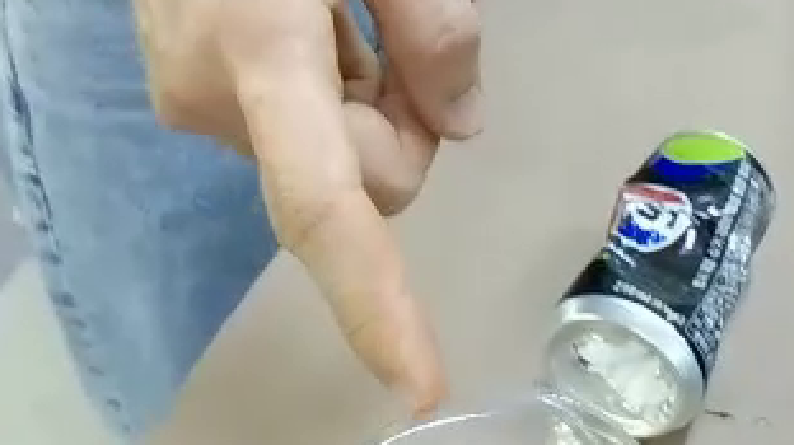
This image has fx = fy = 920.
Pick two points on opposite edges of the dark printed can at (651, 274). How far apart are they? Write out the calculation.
True size: about 5.0 cm
Edges: (599, 255), (737, 307)
Size in the image = sqrt((737 - 599)^2 + (307 - 255)^2) = 147 px
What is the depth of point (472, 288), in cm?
36.1
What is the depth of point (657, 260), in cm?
29.4
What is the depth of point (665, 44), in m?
0.537
